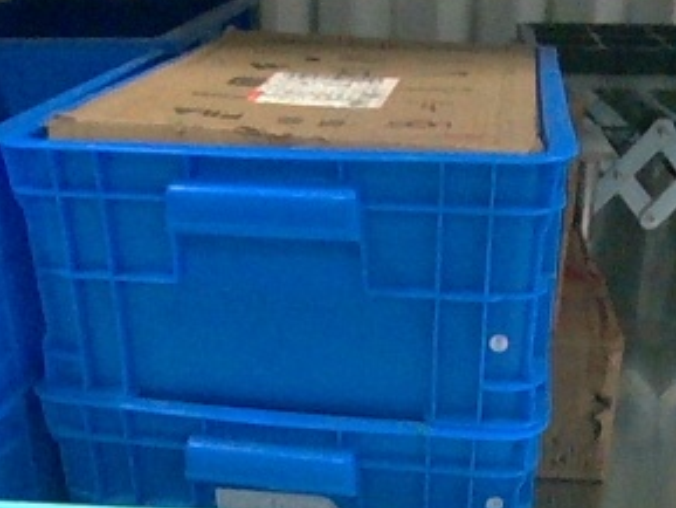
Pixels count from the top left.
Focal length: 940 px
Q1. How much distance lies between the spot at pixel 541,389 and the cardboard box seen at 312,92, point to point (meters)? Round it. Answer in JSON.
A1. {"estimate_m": 0.27}

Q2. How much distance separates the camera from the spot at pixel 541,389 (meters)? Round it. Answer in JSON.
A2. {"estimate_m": 0.55}

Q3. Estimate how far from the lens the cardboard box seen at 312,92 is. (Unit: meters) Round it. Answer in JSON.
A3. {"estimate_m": 0.68}

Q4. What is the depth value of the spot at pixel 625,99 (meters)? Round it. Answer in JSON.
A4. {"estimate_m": 1.29}

